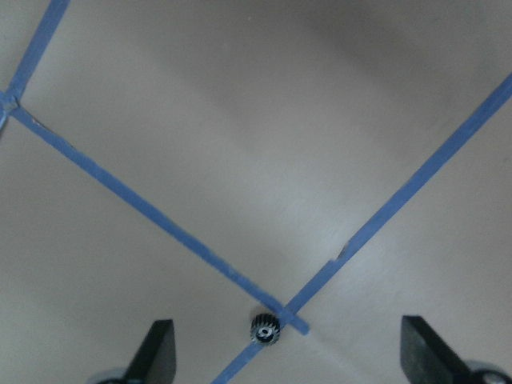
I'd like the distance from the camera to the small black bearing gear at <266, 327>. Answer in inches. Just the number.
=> 11.0
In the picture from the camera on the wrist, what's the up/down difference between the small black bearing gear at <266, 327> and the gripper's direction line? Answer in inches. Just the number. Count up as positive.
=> -2.3
